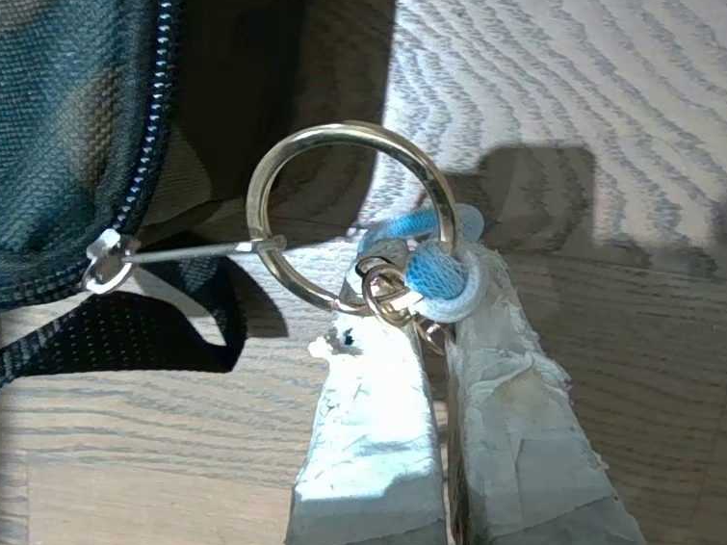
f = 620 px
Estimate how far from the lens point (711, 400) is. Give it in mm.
290 mm
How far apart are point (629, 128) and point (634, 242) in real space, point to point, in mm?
50 mm
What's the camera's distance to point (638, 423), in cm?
29.4 cm
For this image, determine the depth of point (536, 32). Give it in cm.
26.6 cm
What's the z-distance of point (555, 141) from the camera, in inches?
10.8 in
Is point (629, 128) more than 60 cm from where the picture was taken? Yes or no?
no
